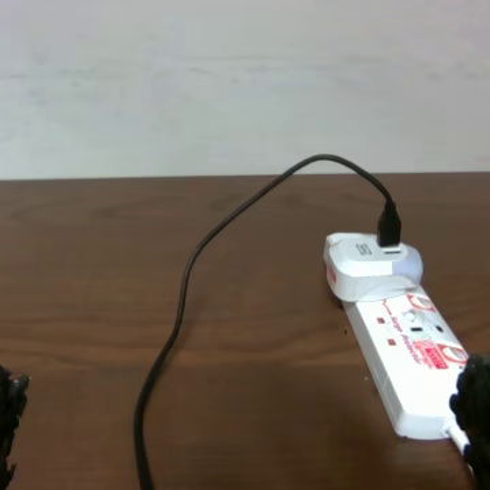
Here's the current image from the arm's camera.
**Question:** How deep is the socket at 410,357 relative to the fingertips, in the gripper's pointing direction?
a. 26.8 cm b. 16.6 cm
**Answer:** b.

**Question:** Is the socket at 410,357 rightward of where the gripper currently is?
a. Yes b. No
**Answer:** a.

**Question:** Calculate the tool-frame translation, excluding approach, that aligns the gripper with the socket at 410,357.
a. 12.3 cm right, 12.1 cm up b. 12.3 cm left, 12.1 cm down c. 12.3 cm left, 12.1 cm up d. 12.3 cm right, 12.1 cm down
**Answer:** d.

